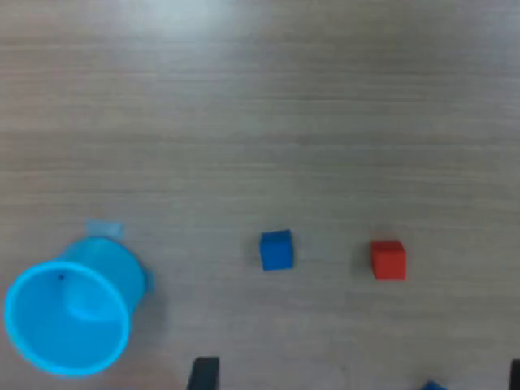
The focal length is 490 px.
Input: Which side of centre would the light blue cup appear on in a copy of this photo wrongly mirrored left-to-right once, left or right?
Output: Right
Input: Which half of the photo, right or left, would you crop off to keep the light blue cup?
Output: Right
